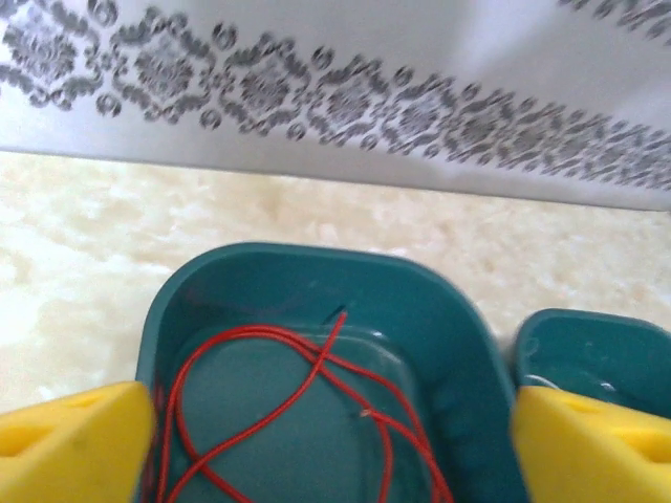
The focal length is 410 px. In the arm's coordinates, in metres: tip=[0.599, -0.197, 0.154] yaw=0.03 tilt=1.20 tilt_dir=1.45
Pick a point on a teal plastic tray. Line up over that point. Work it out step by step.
Teal plastic tray: pixel (413, 329)
Going straight down, the gripper lands: below the image
Gap right in the image ≈ 0.087 m
Gap up in the image ≈ 0.090 m
Image right, in the arm's axes = (cos(yaw), sin(yaw)) = (cos(0.03), sin(0.03)) = (1.000, 0.030)
Image up, in the arm's axes = (-sin(yaw), cos(yaw)) = (-0.030, 1.000)
Move = gap right · image right + gap up · image up = 0.087 · (1.000, 0.030) + 0.090 · (-0.030, 1.000) = (0.084, 0.093) m
Goal = tip + move = (0.599, -0.197) + (0.084, 0.093) = (0.683, -0.104) m
Length of the move = √(0.084² + 0.093²) = 0.125 m
Lined up to begin with (within 0.02 m)? 0.125 ≥ 0.02, so no
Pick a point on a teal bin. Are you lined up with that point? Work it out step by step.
Teal bin: pixel (611, 358)
Going straight down, the gripper lands: below the image
Gap right in the image ≈ 0.242 m
Gap up in the image ≈ 0.098 m
Image right, in the arm's axes = (cos(yaw), sin(yaw)) = (cos(0.03), sin(0.03)) = (1.000, 0.030)
Image up, in the arm's axes = (-sin(yaw), cos(yaw)) = (-0.030, 1.000)
Move = gap right · image right + gap up · image up = 0.242 · (1.000, 0.030) + 0.098 · (-0.030, 1.000) = (0.239, 0.105) m
Goal = tip + move = (0.599, -0.197) + (0.239, 0.105) = (0.838, -0.092) m
Length of the move = √(0.239² + 0.105²) = 0.261 m
Lined up (within 0.02 m)? 0.261 ≥ 0.02, so no
